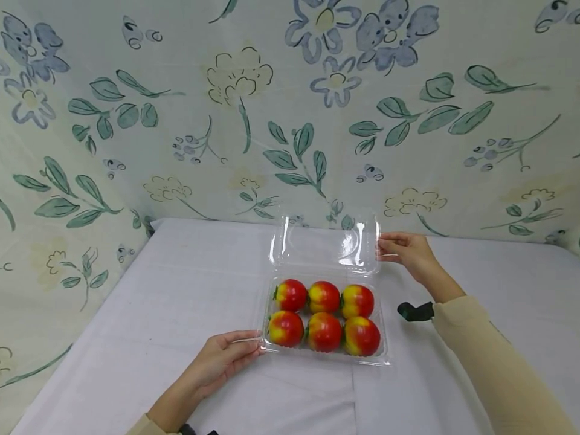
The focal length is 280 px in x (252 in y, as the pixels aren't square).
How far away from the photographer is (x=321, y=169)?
0.62 meters

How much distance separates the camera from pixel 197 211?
29.70 inches

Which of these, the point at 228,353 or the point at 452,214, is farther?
the point at 452,214

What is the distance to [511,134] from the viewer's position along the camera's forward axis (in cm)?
54.2

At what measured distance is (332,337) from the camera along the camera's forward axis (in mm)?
491

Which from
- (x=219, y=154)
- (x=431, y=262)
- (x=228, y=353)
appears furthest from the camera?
(x=219, y=154)

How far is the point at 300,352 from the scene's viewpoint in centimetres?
51.0

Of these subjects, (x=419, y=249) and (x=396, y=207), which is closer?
(x=419, y=249)

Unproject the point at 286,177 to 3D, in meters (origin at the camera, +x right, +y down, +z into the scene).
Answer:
(-0.008, -0.098, 0.636)

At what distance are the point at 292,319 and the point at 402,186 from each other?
0.39 meters

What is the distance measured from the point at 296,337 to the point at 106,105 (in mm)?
607

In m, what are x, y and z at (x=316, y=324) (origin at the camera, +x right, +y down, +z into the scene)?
(0.044, 0.201, 0.488)

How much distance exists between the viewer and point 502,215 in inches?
26.47

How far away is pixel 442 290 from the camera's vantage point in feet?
1.60

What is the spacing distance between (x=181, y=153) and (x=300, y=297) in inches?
16.28

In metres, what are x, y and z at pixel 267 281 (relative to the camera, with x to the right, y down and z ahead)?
(-0.053, 0.162, 0.649)

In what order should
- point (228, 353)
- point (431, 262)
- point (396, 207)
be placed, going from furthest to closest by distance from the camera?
point (396, 207) > point (431, 262) > point (228, 353)

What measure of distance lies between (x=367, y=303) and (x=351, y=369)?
0.414ft

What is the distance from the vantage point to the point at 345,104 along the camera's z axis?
1.637ft

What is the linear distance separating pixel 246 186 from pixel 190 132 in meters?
0.18

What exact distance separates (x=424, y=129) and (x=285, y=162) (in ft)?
0.86

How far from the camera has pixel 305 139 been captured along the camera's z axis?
57.1 cm

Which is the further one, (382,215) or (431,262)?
(382,215)
